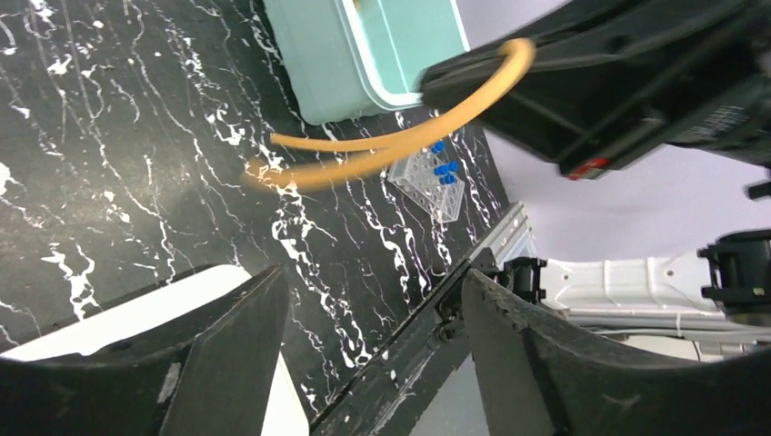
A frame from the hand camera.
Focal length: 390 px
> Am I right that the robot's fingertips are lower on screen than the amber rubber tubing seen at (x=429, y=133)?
yes
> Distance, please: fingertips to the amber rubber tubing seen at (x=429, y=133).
~2.4 in
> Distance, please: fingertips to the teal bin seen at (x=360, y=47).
~10.9 in
